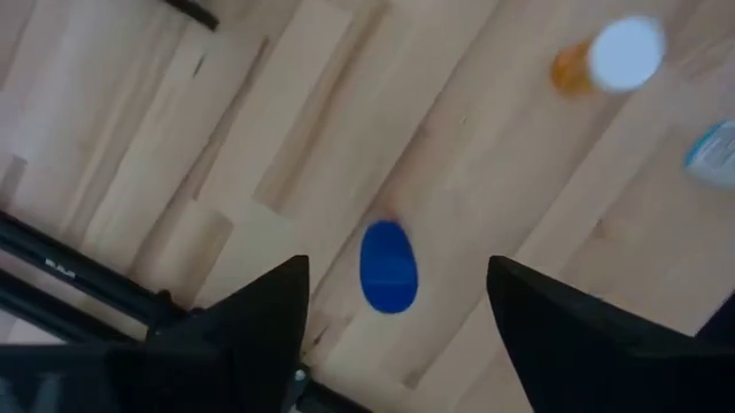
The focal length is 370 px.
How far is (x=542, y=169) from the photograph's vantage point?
1.069ft

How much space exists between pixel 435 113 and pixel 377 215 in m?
0.102

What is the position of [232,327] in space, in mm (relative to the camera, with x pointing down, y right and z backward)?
(20, -23, -63)

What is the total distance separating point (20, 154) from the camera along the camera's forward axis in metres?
0.327

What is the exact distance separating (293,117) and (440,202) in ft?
0.486

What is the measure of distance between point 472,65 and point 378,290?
7.89 inches

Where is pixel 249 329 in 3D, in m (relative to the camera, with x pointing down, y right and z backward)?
(0.021, -0.021, -0.064)

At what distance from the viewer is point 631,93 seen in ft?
1.024

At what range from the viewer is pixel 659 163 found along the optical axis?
324mm

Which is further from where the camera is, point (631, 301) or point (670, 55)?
point (631, 301)

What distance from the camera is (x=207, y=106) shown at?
317 mm

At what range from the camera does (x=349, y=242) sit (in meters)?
0.341

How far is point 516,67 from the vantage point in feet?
1.012

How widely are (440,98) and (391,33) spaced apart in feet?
0.217

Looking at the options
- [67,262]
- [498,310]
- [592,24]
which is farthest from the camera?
[67,262]

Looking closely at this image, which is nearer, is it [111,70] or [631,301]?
[111,70]

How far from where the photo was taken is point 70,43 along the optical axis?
307 mm
